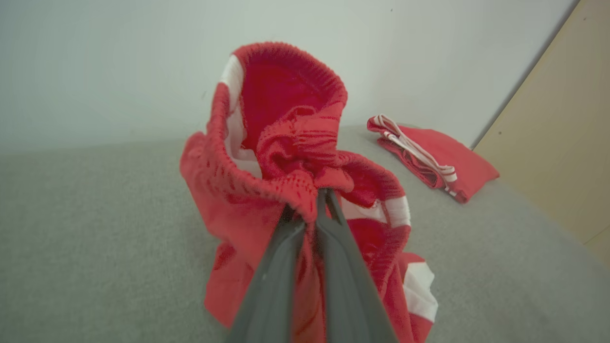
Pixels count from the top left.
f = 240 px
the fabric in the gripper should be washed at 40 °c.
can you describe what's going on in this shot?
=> a gripper is holding up a bunched red piece of fabric with white bands over a grey surface. another red cloth with white stripes lies folded behind it. there's a pale wall at the back and a beige panel on the right.
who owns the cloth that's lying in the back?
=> can't tell from the photo
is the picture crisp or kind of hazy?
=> it's a bit hazy and soft, with a washed-out look.
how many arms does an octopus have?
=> eight arms
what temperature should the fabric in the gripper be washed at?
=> it should be washed at 40 °c.
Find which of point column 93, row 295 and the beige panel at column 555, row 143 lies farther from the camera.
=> beige panel at column 555, row 143
